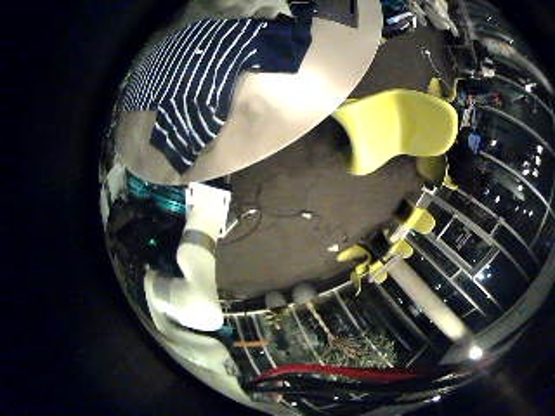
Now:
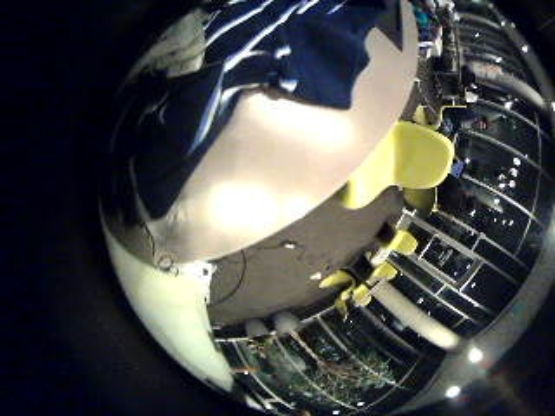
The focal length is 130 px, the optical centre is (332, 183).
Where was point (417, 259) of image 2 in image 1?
[434, 239]
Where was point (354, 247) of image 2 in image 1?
[371, 221]
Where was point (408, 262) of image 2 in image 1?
[426, 243]
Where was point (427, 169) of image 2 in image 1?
[432, 137]
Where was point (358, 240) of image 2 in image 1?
[375, 214]
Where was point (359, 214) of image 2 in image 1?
[376, 188]
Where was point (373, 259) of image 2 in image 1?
[391, 236]
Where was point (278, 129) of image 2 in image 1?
[267, 94]
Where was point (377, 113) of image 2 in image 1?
[336, 77]
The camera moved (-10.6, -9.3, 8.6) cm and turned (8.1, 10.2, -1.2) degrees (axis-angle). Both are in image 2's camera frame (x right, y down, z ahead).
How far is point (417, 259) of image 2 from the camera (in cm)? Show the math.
Match in image 1: (434, 239)
Lens distortion: too large to triangulate
Depth ≈ 267.8 cm
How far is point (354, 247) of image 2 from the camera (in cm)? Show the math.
Match in image 1: (371, 221)
Lens distortion: small
With the camera's turn undone = (371, 221) rotated by (-8.1, -10.2, 1.2) degrees = (347, 241)
Disparity in x = 347 - 354 = -7 px, too small to triangulate
Depth ≈ 214.3 cm
